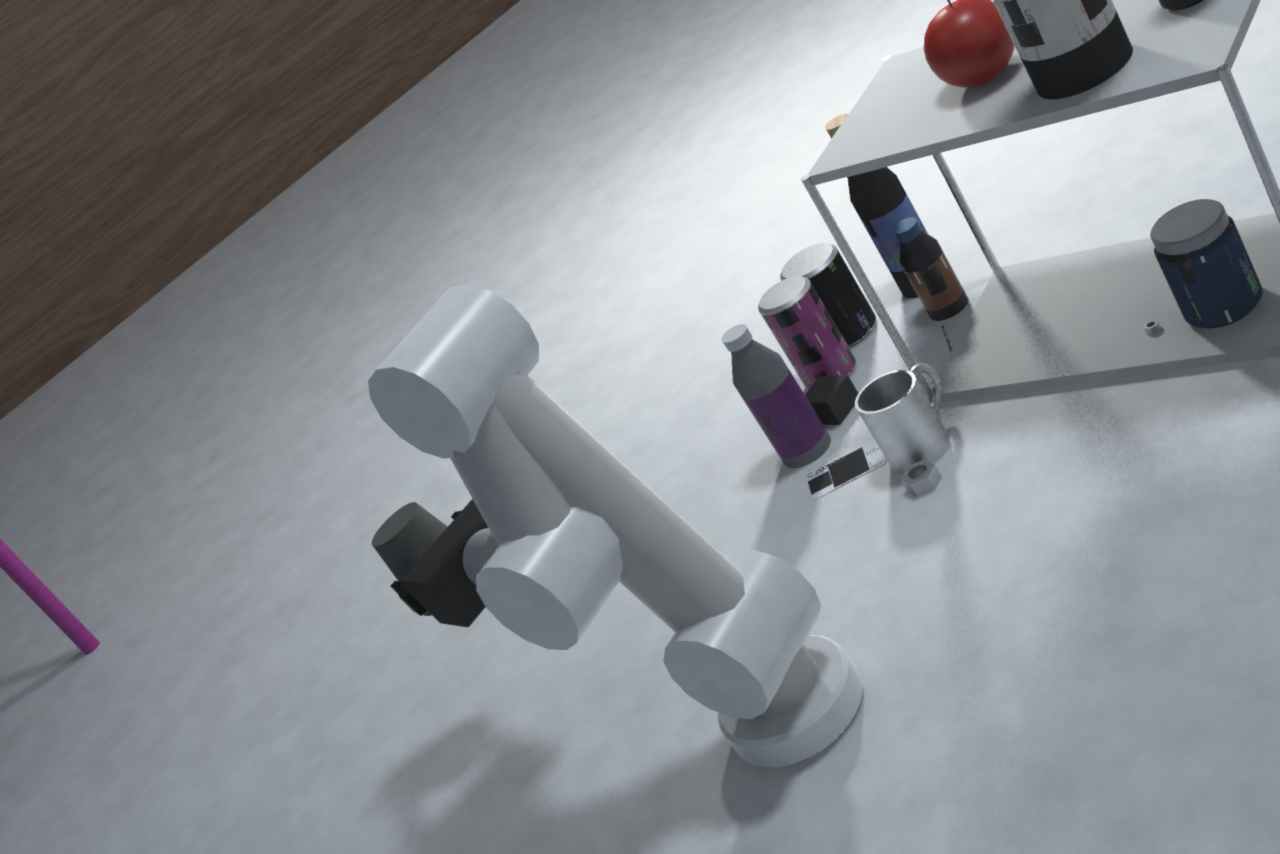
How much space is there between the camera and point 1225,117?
71.33 inches

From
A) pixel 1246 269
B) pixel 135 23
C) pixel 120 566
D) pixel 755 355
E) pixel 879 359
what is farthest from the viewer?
pixel 135 23

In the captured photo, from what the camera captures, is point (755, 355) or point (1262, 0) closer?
point (755, 355)

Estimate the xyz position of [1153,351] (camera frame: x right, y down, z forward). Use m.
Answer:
(0.490, -0.072, 1.516)

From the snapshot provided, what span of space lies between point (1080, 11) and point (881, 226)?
51.1cm

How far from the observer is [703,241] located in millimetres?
2340

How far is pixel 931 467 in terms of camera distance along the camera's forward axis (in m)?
1.551

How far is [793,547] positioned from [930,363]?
0.285m

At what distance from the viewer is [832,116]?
2.454 metres

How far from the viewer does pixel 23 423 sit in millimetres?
3625

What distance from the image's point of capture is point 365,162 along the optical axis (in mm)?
3831

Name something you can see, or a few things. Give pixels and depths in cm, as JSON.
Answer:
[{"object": "bottle", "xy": [775, 399], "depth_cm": 166.8}, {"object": "card", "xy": [845, 469], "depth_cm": 166.0}]

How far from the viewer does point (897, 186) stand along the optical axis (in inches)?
71.12

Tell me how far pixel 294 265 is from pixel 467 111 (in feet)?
1.878

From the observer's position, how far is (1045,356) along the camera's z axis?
63.27 inches

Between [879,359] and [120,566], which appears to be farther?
[120,566]

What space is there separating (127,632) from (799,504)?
1173mm

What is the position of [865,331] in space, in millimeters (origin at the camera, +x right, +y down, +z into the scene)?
(263, -111, 1851)
